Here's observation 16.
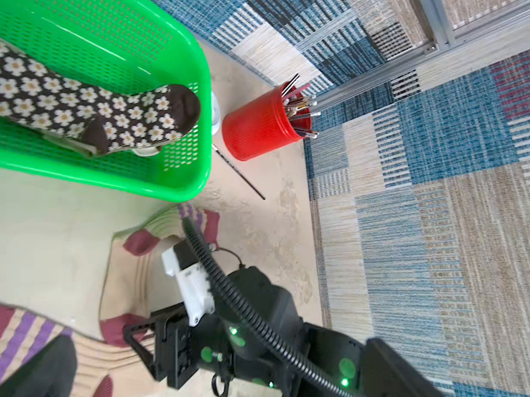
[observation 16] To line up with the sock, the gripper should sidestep left.
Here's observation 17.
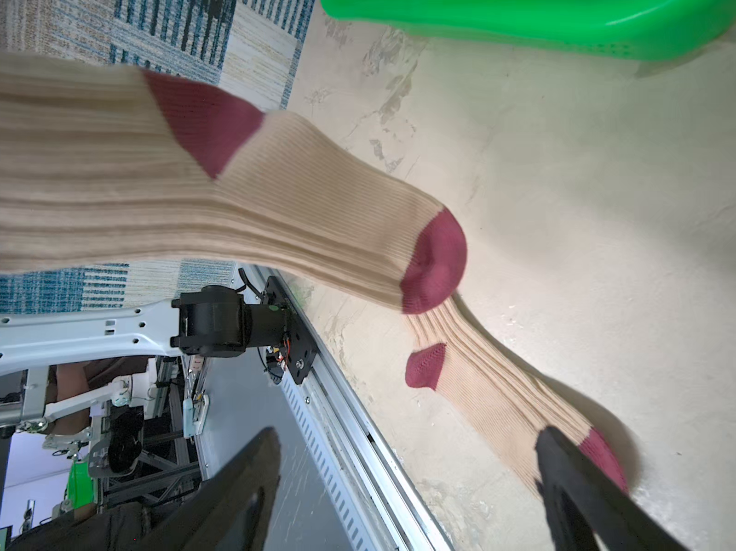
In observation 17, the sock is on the right.
